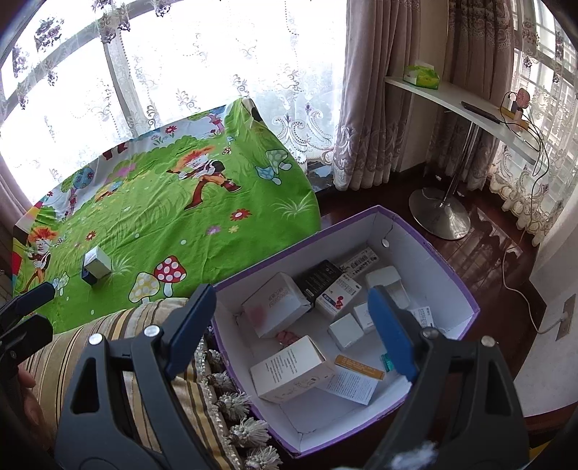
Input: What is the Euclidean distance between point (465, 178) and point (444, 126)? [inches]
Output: It comes to 14.9 inches.
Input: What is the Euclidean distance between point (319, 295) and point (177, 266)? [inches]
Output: It comes to 8.9 inches.
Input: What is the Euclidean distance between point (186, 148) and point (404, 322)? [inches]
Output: It comes to 26.3 inches.
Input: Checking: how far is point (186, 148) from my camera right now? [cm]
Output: The camera is 57.5 centimeters from point (186, 148).
